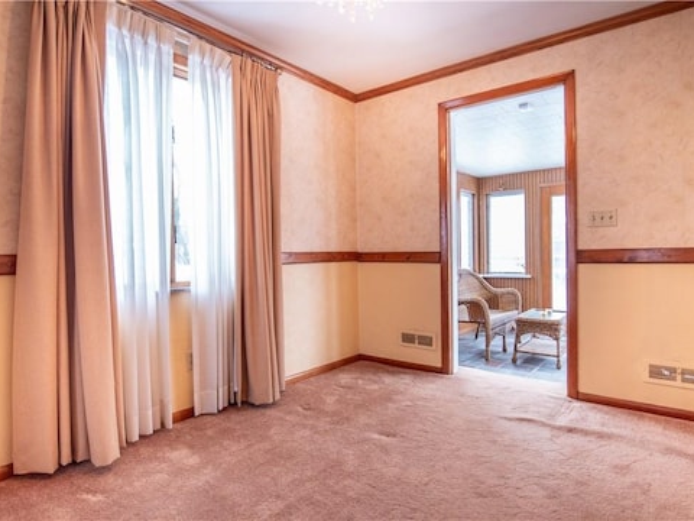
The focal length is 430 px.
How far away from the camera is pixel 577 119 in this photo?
2810 mm

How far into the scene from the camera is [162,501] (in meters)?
1.73

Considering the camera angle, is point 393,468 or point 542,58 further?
point 542,58

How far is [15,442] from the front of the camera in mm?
1888

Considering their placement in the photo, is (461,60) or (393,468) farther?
(461,60)

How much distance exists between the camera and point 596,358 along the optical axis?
2760mm

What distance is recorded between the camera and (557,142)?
5.09 metres

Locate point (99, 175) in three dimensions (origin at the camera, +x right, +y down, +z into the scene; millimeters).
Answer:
(-1150, -393, 2024)

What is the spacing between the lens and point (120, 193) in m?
2.23

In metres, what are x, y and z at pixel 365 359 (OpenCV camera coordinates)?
(0.17, 0.90, 3.93)

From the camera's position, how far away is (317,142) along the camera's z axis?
3549 mm

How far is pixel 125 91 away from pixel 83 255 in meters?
0.91

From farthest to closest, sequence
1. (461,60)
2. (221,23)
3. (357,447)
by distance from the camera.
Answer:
(461,60) → (221,23) → (357,447)

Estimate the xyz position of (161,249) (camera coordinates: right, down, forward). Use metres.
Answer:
(-1.01, -0.06, 2.37)

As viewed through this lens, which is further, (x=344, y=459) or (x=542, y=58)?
(x=542, y=58)

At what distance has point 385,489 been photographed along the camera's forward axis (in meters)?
1.79

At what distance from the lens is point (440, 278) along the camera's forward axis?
3.49m

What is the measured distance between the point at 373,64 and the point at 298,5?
3.09 feet

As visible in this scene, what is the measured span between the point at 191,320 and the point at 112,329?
0.56 meters

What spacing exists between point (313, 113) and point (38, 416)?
2.69 m

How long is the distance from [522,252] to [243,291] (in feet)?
17.5

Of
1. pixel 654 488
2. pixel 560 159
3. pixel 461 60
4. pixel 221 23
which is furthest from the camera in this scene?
pixel 560 159

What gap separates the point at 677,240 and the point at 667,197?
0.85ft
